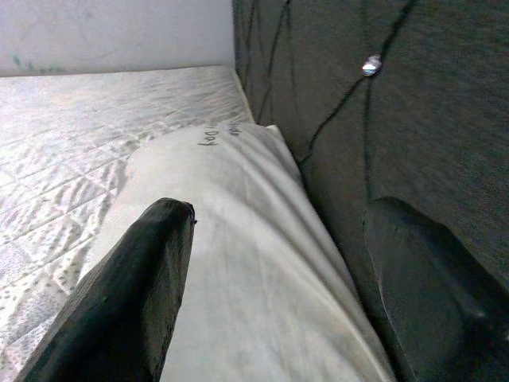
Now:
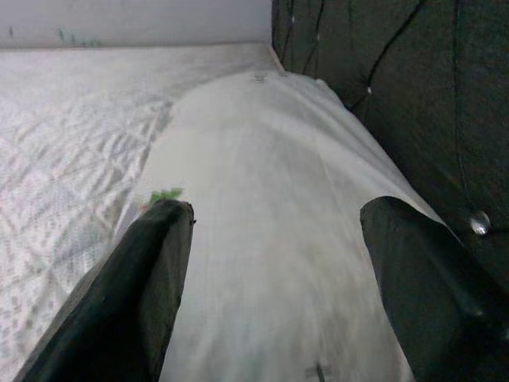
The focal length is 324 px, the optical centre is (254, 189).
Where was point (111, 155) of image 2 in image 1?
[70, 208]
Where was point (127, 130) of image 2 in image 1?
[87, 177]
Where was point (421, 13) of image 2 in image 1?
[342, 112]
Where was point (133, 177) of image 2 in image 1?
[92, 233]
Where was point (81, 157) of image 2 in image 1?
[38, 213]
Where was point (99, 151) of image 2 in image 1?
[58, 204]
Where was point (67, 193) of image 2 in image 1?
[22, 258]
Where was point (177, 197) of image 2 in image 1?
hidden
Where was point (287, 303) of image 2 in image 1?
out of view
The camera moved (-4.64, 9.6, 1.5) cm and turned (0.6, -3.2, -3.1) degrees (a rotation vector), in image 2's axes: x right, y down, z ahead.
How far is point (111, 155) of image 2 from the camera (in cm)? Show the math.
Match in image 1: (70, 208)
Lens distortion: small
Corrected for the turn = (70, 208) rotated by (-0.6, 3.2, 3.1) degrees = (92, 202)
Parallax in y = 202 - 155 = 47 px
Pixels from centre = 202 - 189 = 13 px
Depth = (focal length * move down - pixels from centre * move ahead) / parallax = (324 * 9.6 - 13 * 1.5) / 47 = (3110.4 - 19.5) / 47 = 3090.9 / 47 = 65.8 cm
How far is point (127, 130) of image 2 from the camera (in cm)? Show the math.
Match in image 1: (87, 177)
Lens distortion: small
Corrected for the turn = (87, 177) rotated by (-0.6, 3.2, 3.1) degrees = (110, 172)
Parallax in y = 172 - 130 = 42 px
Pixels from centre = 172 - 189 = -17 px
Depth = (focal length * move down - pixels from centre * move ahead) / parallax = (324 * 9.6 - (-17) * 1.5) / 42 = (3110.4 - (-25.5)) / 42 = 3135.9 / 42 = 74.7 cm
